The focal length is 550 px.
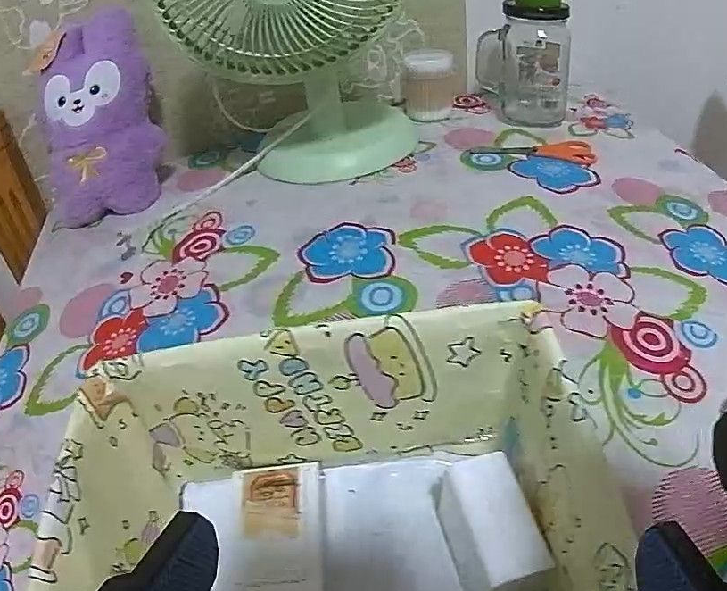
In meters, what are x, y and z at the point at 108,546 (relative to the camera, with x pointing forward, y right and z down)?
(0.183, -0.104, 0.094)

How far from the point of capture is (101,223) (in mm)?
538

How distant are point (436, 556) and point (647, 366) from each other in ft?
0.58

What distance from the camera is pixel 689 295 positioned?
1.121ft

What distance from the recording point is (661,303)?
0.34 metres

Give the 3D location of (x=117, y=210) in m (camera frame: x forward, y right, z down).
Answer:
(0.538, -0.262, -0.096)

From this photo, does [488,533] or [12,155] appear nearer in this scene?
[488,533]

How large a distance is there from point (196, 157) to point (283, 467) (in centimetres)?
47.4

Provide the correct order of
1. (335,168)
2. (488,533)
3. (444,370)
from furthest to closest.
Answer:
(335,168)
(444,370)
(488,533)

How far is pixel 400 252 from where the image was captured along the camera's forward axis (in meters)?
0.41

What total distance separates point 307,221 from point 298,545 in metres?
0.31

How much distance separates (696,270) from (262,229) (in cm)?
35.7

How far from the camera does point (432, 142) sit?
1.848ft

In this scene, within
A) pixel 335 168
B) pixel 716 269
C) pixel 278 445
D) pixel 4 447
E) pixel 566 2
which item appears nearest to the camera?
pixel 278 445

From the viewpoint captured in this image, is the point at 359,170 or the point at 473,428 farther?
the point at 359,170

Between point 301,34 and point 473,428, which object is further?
point 301,34

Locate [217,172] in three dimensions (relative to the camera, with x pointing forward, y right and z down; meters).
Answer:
(0.579, -0.161, -0.136)

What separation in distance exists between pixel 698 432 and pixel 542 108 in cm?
41.4

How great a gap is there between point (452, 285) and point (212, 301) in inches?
6.98

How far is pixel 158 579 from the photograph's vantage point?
0.283 ft

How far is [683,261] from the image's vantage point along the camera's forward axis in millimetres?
372

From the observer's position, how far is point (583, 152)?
20.58 inches

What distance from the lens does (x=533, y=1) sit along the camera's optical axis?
497mm
